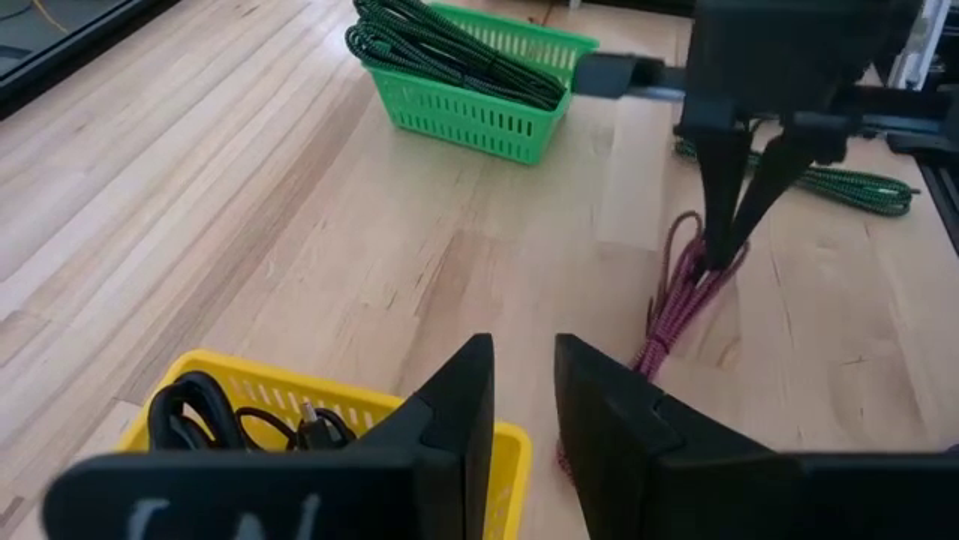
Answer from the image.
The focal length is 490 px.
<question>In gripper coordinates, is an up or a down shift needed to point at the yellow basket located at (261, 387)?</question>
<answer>Shift down.</answer>
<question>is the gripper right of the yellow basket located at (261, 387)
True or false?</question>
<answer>true</answer>
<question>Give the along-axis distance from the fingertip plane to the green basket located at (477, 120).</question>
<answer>It's 27.2 cm.</answer>
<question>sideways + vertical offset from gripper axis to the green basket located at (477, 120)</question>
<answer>Move 1.6 cm to the left and 4.0 cm up.</answer>
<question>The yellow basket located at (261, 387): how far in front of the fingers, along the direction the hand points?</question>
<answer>Estimated 8.0 cm.</answer>
